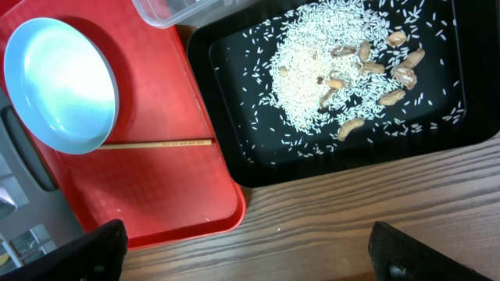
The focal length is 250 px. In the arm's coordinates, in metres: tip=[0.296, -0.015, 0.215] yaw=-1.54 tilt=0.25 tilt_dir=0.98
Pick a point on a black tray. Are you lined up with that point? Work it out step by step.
Black tray: pixel (469, 51)
Going straight down, the gripper lands at: (286, 118)
Error right in the image ≈ 0.168 m
Error up in the image ≈ 0.075 m
Image right, in the arm's axes = (cos(yaw), sin(yaw)) = (cos(-1.54), sin(-1.54)) = (0.031, -1.000)
Image up, in the arm's axes = (-sin(yaw), cos(yaw)) = (1.000, 0.031)
Move = error right × image right + error up × image up = 0.168 × (0.031, -1.000) + 0.075 × (1.000, 0.031) = (0.080, -0.166) m
Target = tip + move = (0.296, -0.015) + (0.080, -0.166) = (0.376, -0.181) m
Length of the move = √(0.080² + (-0.166)²) = 0.184 m
Lined up (within 0.02 m)? 0.184 ≥ 0.02, so no
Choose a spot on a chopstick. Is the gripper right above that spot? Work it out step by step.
Chopstick: pixel (204, 141)
Going straight down, the gripper lands at: (286, 118)
Error right in the image ≈ -0.107 m
Error up in the image ≈ -0.036 m
Image right, in the arm's axes = (cos(yaw), sin(yaw)) = (cos(-1.54), sin(-1.54)) = (0.031, -1.000)
Image up, in the arm's axes = (-sin(yaw), cos(yaw)) = (1.000, 0.031)
Move = error right × image right + error up × image up = -0.107 × (0.031, -1.000) + (-0.036) × (1.000, 0.031) = (-0.039, 0.106) m
Target = tip + move = (0.296, -0.015) + (-0.039, 0.106) = (0.257, 0.091) m
Length of the move = √((-0.039)² + 0.106²) = 0.113 m
Lined up (within 0.02 m)? 0.113 ≥ 0.02, so no
